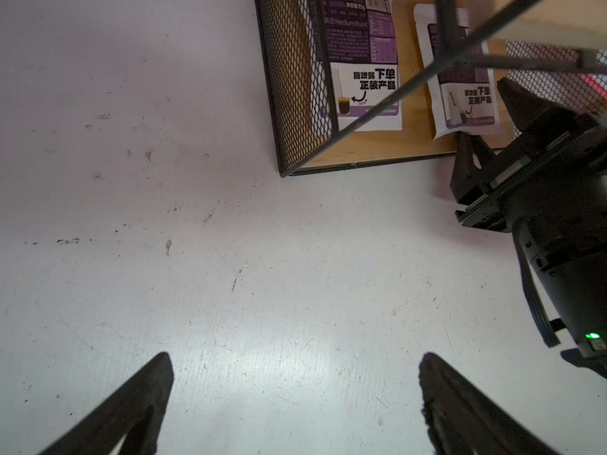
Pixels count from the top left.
- Quick one: depth of point <406, 195>? Reply in plain English.
- The range from the camera to point <406, 195> is 268 mm.
- What's the depth to point <481, 376>? Reply in plain English.
- The range from the camera to point <481, 376> is 312 mm.
- Now find how far point <406, 195> is from point <91, 56>. Reply in plain English.
- Taking depth into account, point <91, 56> and point <406, 195> are 282 mm apart.
- Give the depth of point <193, 421> relative to the camera. Reply in plain English.
- Along the camera's viewing axis, point <193, 421> is 191 mm out.
- Could you estimate how far point <588, 55> is from the camera? Reply in plain English.
- Looking through the camera, point <588, 55> is about 93 mm away.
- Could you estimate how far point <8, 64> is from the camera? Reply in plain English.
- Looking through the camera, point <8, 64> is about 150 mm away.
- Estimate how far from the lens point <91, 56> is. Reply in plain English.
- The camera is separated from point <91, 56> by 166 mm.
- Checking: how far is point <588, 55> from point <193, 421>? Reply in plain English.
- Straight-line distance, point <588, 55> to point <193, 421>: 285 mm.
